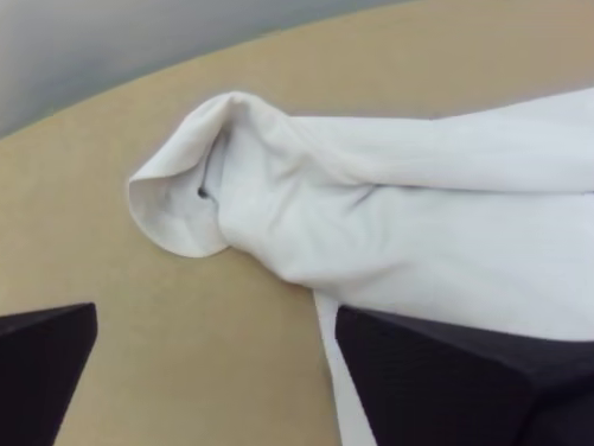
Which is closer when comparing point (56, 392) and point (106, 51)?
point (56, 392)

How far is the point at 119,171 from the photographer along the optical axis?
11.12 inches

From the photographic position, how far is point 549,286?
21.7cm

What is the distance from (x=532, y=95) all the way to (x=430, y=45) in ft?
0.337

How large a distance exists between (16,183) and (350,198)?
10.63 inches

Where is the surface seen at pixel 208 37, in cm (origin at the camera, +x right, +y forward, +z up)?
(-10.2, 45.7, 22.8)

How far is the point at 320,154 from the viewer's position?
24.5cm

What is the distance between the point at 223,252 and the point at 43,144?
20.1 cm

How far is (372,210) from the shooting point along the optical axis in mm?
243

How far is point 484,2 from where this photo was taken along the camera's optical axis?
1.212ft

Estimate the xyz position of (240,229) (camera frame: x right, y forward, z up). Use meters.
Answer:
(-0.033, 0.238, -0.004)

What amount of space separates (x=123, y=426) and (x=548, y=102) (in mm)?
370

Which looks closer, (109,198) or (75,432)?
(75,432)

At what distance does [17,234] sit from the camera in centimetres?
26.2

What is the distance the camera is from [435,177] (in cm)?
24.6

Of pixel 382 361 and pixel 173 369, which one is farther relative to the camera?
pixel 173 369

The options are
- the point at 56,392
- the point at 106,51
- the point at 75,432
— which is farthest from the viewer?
the point at 106,51

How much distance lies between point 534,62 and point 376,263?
0.278 metres

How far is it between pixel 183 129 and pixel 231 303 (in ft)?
0.340

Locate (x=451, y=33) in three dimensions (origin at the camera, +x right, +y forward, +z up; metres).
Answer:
(0.155, 0.342, 0.175)

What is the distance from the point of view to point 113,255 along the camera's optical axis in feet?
0.825

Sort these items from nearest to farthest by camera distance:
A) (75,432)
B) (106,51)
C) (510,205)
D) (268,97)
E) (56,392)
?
(56,392) < (75,432) < (510,205) < (268,97) < (106,51)

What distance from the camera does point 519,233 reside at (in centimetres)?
23.0
